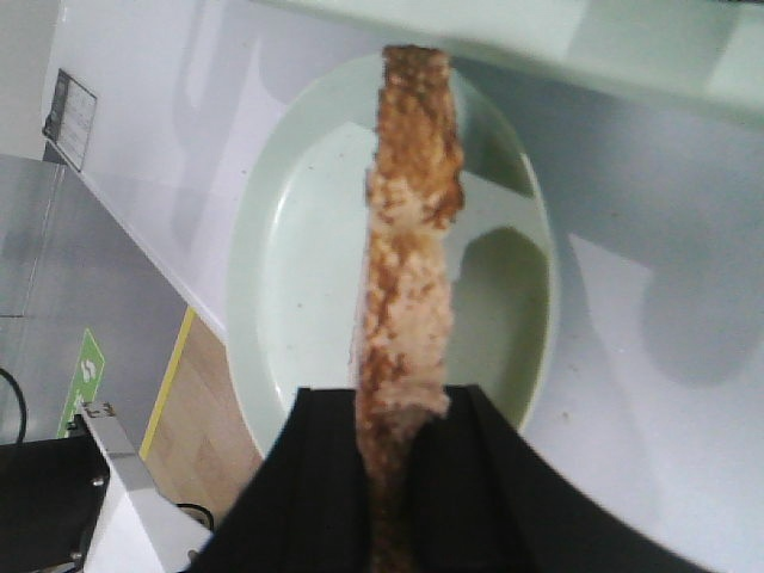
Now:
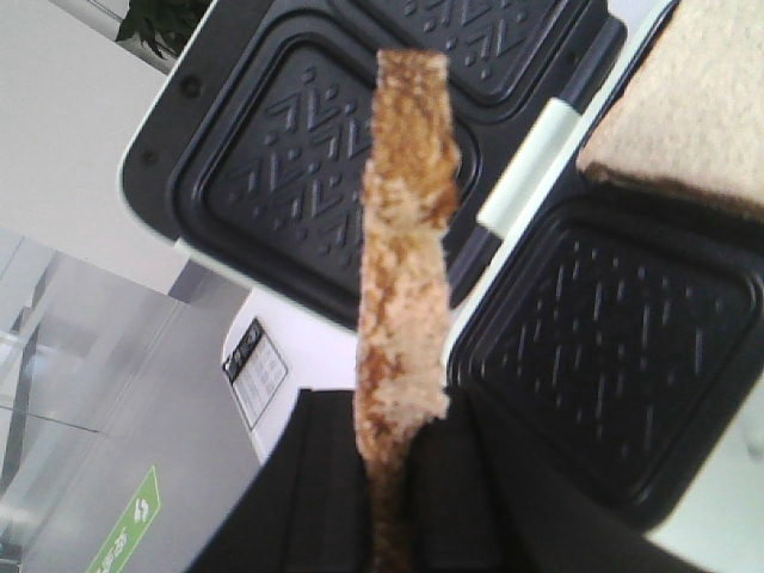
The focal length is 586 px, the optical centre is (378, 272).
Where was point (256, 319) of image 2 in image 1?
[61, 70]
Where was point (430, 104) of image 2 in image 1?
moved
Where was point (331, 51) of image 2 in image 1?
out of view
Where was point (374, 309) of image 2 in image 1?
moved
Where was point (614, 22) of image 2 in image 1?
out of view
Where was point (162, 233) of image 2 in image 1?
out of view
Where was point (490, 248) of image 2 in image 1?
out of view
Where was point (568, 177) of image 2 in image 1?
out of view
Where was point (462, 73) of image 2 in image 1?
out of view
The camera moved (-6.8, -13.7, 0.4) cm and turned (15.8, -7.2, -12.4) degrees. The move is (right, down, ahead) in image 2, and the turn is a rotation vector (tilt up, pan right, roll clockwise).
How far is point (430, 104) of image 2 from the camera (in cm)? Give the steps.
Same point in image 1: it moved, so can't triangulate
Depth ≈ 9.9 cm
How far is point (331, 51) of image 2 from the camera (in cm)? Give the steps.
Same point in image 1: out of view, so can't triangulate
Depth ≈ 28.7 cm
